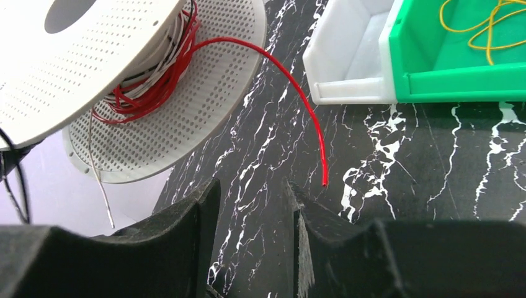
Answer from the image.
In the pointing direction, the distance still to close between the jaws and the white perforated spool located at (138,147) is 4 centimetres.
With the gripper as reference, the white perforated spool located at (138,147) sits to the left.
